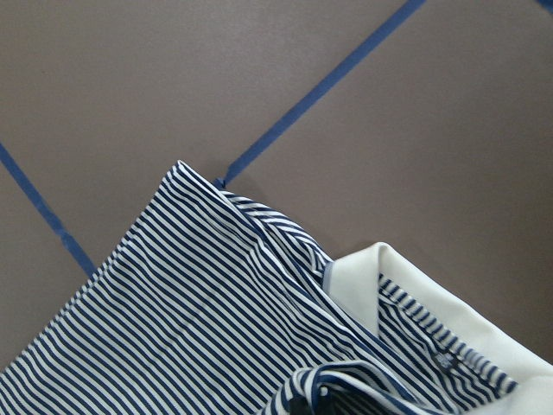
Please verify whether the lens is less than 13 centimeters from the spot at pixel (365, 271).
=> No
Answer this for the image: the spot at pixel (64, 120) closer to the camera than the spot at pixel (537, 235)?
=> No
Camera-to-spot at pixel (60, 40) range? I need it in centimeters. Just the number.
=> 35.2
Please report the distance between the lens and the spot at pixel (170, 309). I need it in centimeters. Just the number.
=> 29.7
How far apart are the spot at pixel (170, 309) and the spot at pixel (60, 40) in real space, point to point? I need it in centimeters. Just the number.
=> 25.6
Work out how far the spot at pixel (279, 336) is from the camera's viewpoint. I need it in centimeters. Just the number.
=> 28.1
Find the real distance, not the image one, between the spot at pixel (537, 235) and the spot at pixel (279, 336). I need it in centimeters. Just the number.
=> 19.2
